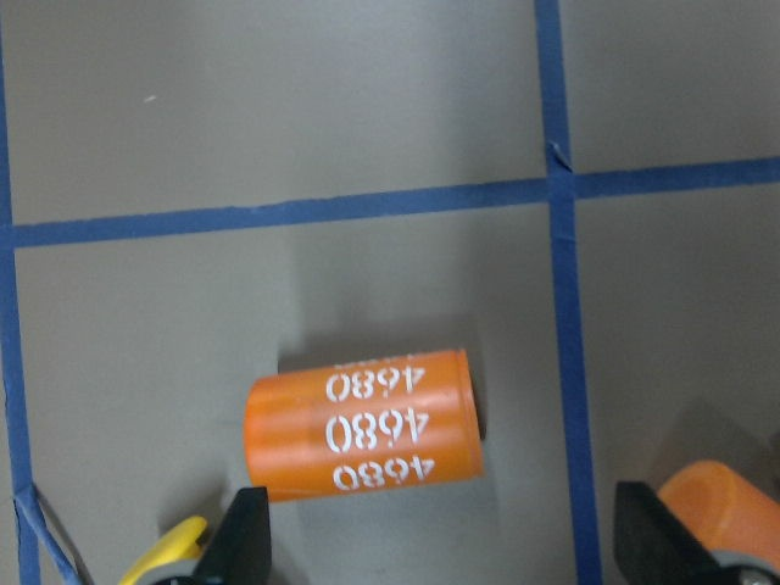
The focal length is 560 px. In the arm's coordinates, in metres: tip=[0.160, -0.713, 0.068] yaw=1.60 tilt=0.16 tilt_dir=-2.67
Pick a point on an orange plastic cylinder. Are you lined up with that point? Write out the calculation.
Orange plastic cylinder: at (388, 423)
Going straight down, the gripper lands at: (437, 470)
Gap right in the picture ≈ -0.016 m
Gap up in the picture ≈ 0.016 m
Picture right, in the arm's axes = (cos(yaw), sin(yaw)) = (cos(1.60), sin(1.60)) = (-0.029, 1.000)
Picture up, in the arm's axes = (-sin(yaw), cos(yaw)) = (-1.000, -0.029)
Move = gap right · picture right + gap up · picture up = -0.016 · (-0.029, 1.000) + 0.016 · (-1.000, -0.029) = (-0.016, -0.016) m
New position = tip + move = (0.160, -0.713) + (-0.016, -0.016) = (0.144, -0.729) m
Distance to move = √((-0.016)² + (-0.016)²) = 0.023 m
Lined up (within 0.02 m)? 0.023 ≥ 0.02, so no
